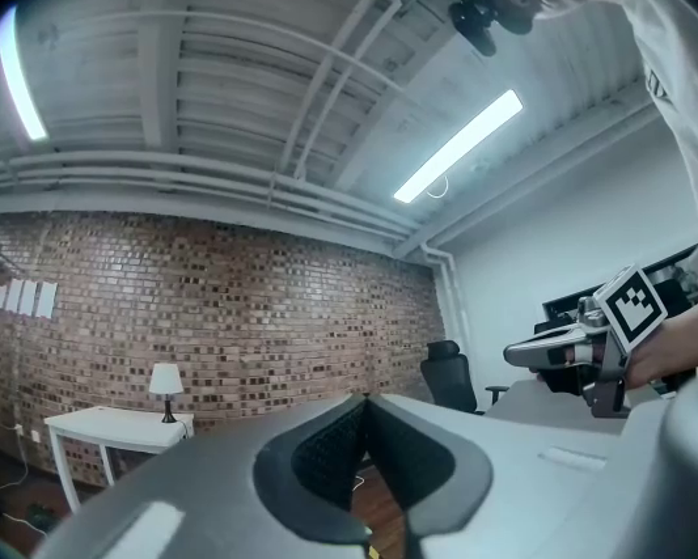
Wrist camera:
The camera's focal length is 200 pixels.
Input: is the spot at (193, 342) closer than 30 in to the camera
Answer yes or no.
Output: No
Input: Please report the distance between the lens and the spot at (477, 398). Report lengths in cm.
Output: It's 195.7 cm away.
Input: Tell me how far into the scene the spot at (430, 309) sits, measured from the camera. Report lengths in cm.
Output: Looks like 268.7 cm.
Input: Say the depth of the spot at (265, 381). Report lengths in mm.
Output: Roughly 1406 mm.
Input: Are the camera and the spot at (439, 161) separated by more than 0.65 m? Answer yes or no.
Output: Yes
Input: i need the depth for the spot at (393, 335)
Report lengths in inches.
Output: I'd estimate 86.1 in.
